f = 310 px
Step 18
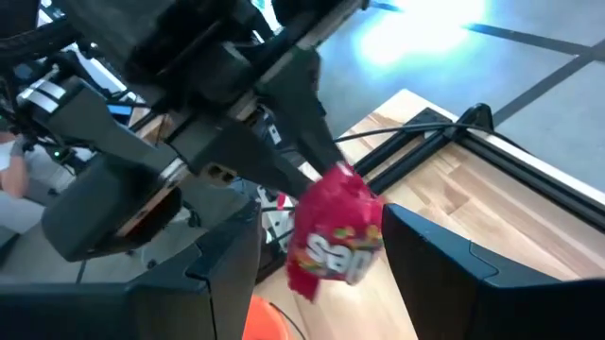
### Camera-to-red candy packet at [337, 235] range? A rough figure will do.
~11 centimetres.

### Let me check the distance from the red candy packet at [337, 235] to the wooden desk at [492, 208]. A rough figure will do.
~38 centimetres.

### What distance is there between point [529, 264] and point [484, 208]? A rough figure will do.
~9 centimetres.

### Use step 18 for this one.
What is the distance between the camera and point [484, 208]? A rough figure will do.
~41 centimetres.

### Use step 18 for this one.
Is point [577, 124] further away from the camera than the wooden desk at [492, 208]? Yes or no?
Yes.

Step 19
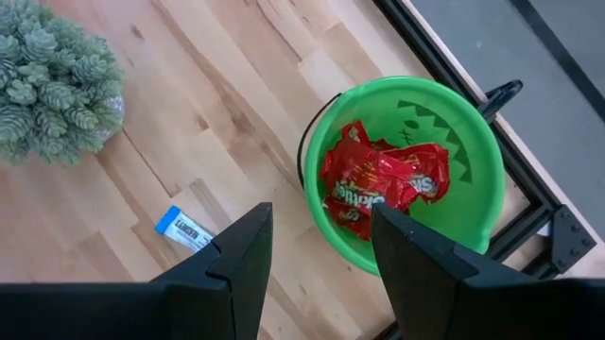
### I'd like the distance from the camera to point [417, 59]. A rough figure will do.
~40 centimetres.

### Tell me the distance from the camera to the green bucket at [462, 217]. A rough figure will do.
~28 centimetres.

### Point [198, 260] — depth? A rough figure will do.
~6 centimetres.

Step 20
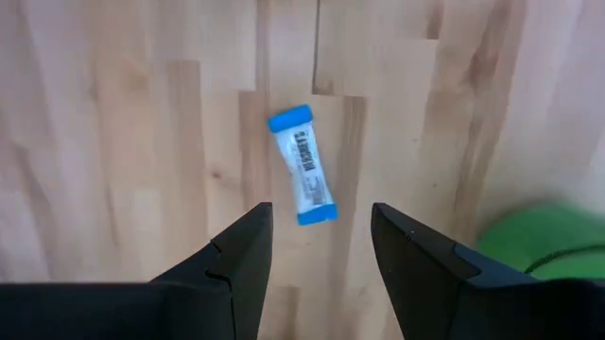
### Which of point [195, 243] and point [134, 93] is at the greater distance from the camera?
Point [195, 243].

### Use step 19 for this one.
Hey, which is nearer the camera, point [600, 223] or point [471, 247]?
Point [471, 247].

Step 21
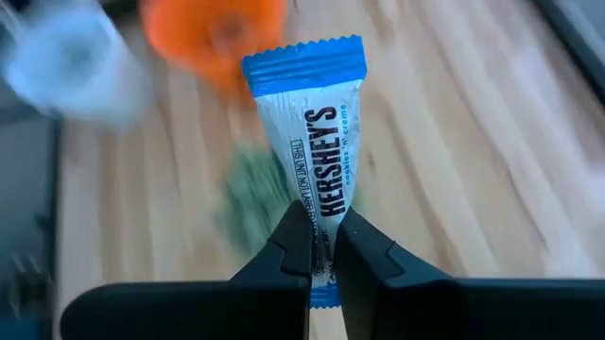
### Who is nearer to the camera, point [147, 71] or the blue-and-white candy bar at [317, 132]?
The blue-and-white candy bar at [317, 132].

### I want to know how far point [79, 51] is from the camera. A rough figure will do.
~46 centimetres.

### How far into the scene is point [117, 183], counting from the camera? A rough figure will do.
~44 centimetres.

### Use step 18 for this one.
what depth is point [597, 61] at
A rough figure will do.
~141 centimetres.

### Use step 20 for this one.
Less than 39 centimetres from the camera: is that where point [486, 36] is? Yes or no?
Yes.

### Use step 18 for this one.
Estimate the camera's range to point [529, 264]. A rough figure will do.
~34 centimetres.

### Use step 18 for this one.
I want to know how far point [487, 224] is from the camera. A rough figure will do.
~39 centimetres.

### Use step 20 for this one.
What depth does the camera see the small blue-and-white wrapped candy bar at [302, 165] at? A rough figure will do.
~24 centimetres.

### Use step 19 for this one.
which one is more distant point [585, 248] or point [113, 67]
Point [585, 248].

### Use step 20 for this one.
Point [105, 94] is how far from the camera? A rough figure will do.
~25 centimetres.

